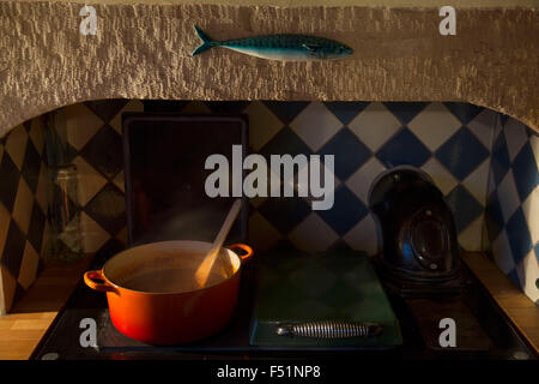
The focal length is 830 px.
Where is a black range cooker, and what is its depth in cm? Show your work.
Location: (236, 337)
Edges: (46, 334), (516, 330)
Apparent size = √((516 − 46)² + (334 − 330)²) = 470 px
True size ≈ 96.5 cm
Distance = focal length × true size / apparent size = 830 × 96.5 / 470 = 170.4 cm
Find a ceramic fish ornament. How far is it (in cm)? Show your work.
Location: (279, 47)
Edges: (193, 51), (352, 51)
Apparent size = 352 − 193 = 159 px
True size ≈ 30.6 cm
Distance = focal length × true size / apparent size = 830 × 30.6 / 159 = 159.7 cm
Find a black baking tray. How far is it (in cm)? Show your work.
Location: (177, 175)
Edges: (170, 239), (185, 114)
Apparent size = √((185 − 170)² + (239 − 114)²) = 126 px
True size ≈ 29.5 cm
Distance = focal length × true size / apparent size = 830 × 29.5 / 126 = 194.3 cm
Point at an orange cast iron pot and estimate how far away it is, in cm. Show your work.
Location: (168, 305)
Edges: (90, 287), (237, 291)
Apparent size = √((237 − 90)² + (291 − 287)²) = 147 px
True size ≈ 29.0 cm
Distance = focal length × true size / apparent size = 830 × 29.0 / 147 = 163.7 cm
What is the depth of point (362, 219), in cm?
207.5
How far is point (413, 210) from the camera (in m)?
1.839
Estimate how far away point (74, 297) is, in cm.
184.2
